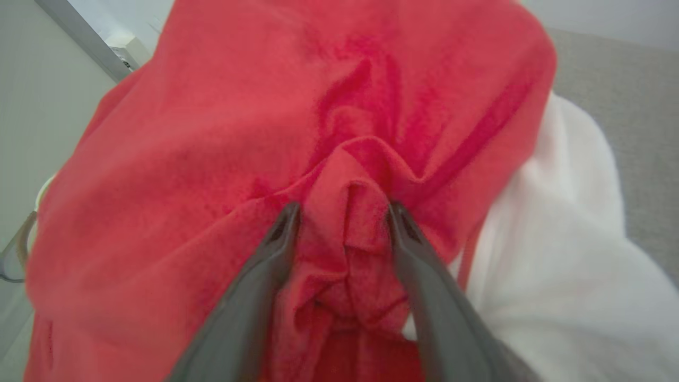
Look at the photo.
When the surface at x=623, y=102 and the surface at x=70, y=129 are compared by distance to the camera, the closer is the surface at x=623, y=102.
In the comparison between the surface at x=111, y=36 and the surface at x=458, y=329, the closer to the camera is the surface at x=458, y=329.
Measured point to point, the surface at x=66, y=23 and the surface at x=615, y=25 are 90.8 cm apart.
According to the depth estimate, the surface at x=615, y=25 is 28.1 cm from the camera.
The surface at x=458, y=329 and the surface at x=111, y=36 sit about 82.5 cm from each other.
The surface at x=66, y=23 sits 46.7 cm from the camera.
